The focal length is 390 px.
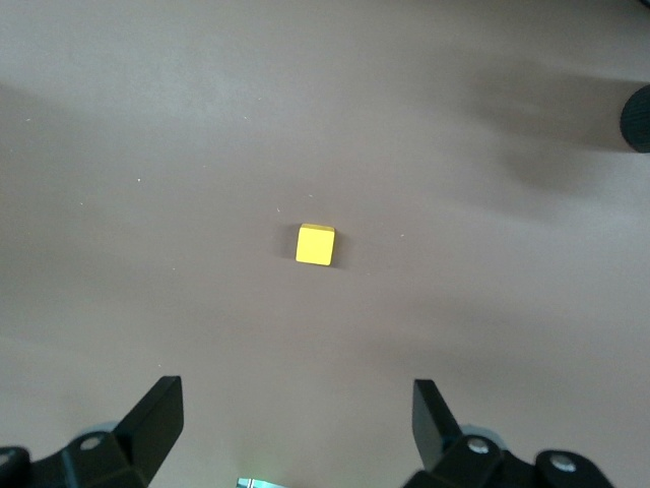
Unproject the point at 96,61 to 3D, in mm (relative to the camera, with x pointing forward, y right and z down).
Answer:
(569, -337, -269)

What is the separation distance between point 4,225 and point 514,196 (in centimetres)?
79.7

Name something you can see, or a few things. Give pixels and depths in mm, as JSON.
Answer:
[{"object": "block", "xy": [315, 245], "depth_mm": 559}]

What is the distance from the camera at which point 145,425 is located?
0.389 ft

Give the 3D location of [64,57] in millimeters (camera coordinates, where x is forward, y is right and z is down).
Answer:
(570, -385, -275)

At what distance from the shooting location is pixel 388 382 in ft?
2.126

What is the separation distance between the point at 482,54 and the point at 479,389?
515 mm

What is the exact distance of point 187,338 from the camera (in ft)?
2.126

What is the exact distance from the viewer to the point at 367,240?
60.4 cm

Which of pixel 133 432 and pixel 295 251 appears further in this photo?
pixel 295 251

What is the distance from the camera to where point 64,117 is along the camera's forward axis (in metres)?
0.587

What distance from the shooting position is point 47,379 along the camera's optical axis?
0.675 meters

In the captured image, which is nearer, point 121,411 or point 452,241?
point 452,241

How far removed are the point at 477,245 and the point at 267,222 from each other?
1.060ft

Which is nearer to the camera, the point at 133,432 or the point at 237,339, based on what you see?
the point at 133,432

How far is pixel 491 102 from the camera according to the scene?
21.92 inches

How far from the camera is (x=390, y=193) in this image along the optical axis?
588 mm

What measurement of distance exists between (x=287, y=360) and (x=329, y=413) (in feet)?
0.387
